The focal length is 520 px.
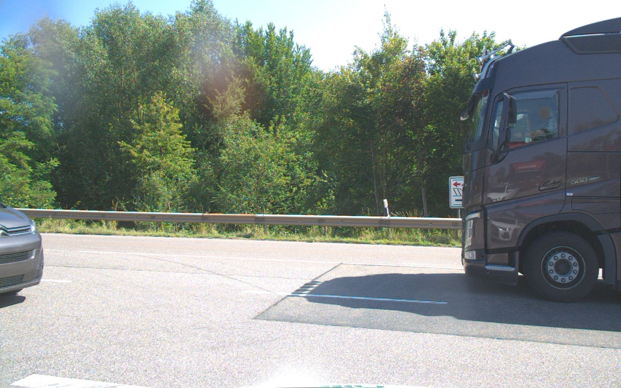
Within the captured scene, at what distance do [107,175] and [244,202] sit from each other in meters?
14.2

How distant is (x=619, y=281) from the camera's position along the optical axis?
7.22 metres

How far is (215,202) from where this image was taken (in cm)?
2536

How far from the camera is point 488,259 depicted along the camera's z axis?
7804 mm

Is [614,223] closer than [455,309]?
No

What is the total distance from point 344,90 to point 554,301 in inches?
546

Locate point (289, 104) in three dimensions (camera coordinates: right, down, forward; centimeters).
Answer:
(-173, -542, 3448)

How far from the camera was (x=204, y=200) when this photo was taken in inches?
1013

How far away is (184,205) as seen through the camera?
2527 centimetres

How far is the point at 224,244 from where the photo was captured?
1479 centimetres

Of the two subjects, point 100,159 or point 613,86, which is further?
point 100,159

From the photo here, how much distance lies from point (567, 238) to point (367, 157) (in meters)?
13.6

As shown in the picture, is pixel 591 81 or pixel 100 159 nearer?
pixel 591 81

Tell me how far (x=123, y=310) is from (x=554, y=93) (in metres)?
6.58

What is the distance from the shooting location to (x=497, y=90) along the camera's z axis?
7.69 metres

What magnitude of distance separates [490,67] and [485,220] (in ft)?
7.60

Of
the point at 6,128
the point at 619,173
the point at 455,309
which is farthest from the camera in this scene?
the point at 6,128

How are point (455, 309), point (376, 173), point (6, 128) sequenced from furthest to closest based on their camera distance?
point (6, 128), point (376, 173), point (455, 309)

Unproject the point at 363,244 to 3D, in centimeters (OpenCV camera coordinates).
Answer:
(136, 145, 1488)

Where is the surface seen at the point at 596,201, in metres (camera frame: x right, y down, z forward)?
(3.94, 0.15, 7.32)

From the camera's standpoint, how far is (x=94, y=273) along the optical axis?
9.68 metres

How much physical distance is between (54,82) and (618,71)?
1381 inches

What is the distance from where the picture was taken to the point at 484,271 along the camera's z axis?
776cm
